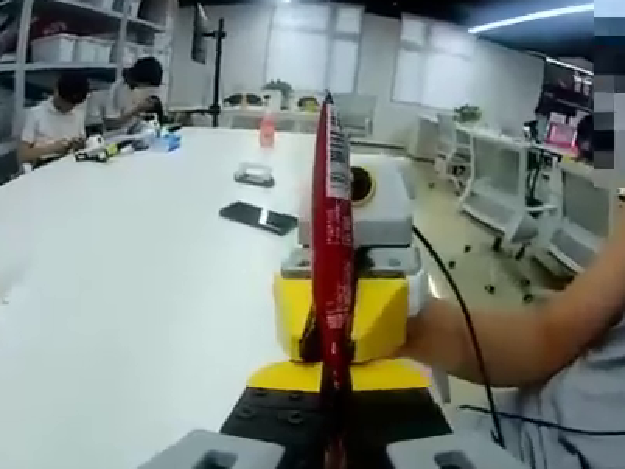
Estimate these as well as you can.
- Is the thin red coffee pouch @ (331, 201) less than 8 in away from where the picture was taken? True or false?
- true
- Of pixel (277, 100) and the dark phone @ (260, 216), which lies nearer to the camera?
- the dark phone @ (260, 216)
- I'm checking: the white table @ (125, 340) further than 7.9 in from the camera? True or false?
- true
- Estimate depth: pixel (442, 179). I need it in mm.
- 4037 mm
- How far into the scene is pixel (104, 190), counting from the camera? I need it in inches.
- 30.2 in
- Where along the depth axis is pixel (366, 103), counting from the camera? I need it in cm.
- 426.3 cm
